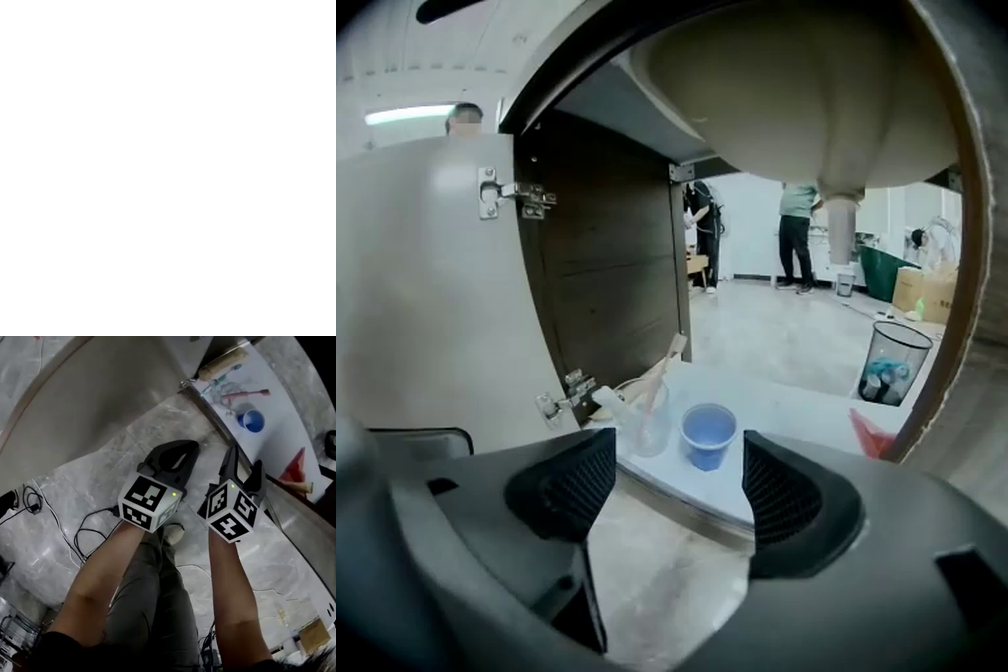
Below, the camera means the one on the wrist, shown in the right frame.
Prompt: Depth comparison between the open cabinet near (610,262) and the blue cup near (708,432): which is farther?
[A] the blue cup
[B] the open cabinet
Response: B

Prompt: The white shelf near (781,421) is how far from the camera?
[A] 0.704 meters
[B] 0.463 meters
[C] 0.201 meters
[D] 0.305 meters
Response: D

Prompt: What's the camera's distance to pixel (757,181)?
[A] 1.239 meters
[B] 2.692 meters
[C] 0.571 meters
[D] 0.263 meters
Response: B

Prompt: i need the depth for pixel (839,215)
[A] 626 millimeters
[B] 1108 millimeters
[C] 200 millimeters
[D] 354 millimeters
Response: C

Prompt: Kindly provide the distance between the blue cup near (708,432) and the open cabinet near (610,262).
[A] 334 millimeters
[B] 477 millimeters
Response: A

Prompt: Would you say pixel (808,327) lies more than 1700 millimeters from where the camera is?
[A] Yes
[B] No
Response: B

